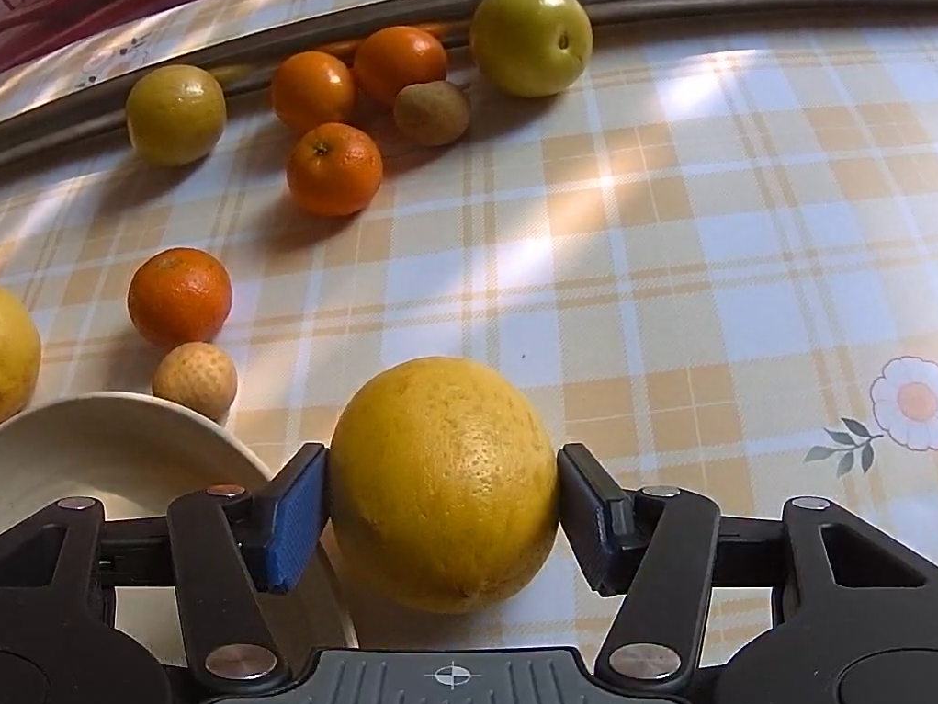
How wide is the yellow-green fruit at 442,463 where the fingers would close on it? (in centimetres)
4.4 cm
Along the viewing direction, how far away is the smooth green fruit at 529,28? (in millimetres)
244 mm
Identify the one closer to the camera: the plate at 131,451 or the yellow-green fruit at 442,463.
the yellow-green fruit
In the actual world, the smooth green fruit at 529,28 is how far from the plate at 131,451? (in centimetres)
20.6 cm
